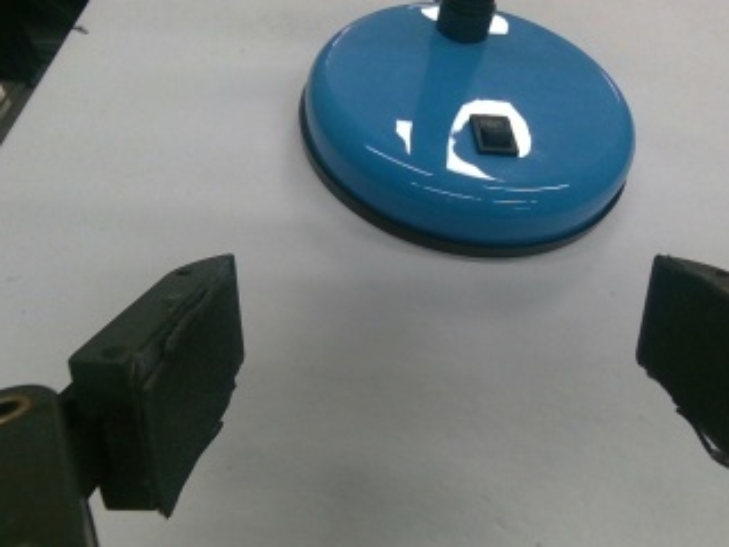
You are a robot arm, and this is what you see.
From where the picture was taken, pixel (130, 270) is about 0.16 m away.
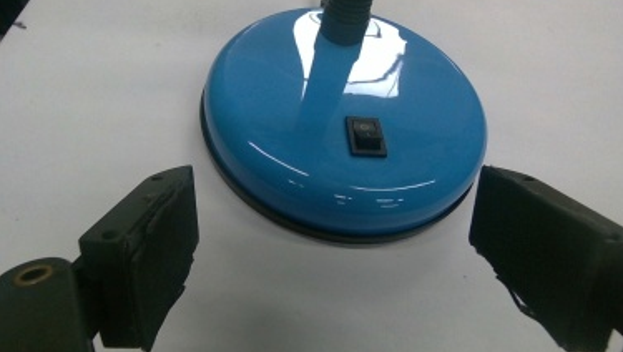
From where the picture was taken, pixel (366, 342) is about 0.13 m away.
